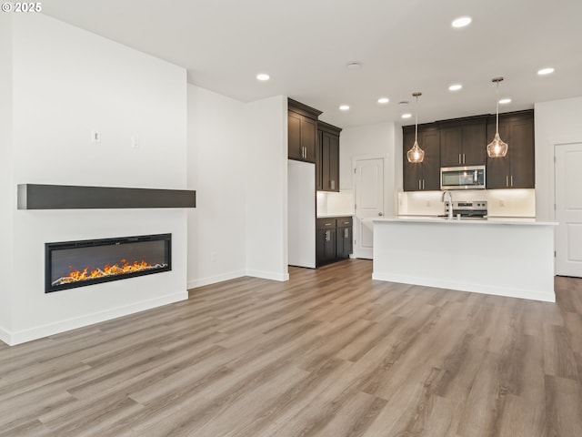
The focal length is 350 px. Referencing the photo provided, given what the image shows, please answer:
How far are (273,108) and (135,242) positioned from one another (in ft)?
9.91

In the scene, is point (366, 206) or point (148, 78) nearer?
point (148, 78)

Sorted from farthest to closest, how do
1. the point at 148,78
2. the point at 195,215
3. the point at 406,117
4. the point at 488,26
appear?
the point at 406,117, the point at 195,215, the point at 148,78, the point at 488,26

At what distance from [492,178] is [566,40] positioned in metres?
3.52

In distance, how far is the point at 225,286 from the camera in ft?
16.8

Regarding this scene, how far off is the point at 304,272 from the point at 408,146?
3.80 meters

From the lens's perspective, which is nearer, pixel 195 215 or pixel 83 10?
pixel 83 10

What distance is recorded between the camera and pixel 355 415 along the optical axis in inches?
77.9

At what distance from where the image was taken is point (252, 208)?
589 cm

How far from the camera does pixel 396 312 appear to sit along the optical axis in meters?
3.88

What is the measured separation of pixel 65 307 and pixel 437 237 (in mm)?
4653

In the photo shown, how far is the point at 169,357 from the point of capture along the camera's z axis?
8.95 feet

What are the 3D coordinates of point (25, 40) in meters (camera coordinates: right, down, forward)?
(-2.30, -1.54, 3.04)

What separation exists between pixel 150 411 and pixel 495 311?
3612mm

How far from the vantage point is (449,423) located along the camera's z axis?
75.0 inches

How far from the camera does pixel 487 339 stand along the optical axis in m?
3.12

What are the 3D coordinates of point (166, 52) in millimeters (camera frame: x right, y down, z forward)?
(-1393, -1863, 3945)

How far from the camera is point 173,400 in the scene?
212cm

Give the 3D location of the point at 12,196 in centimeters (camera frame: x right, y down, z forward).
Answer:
(-239, -19, 302)

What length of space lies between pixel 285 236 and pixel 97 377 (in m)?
3.48

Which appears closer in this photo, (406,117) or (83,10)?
(83,10)

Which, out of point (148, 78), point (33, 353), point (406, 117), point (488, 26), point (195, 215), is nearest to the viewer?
point (33, 353)

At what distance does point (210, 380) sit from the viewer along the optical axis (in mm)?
2367
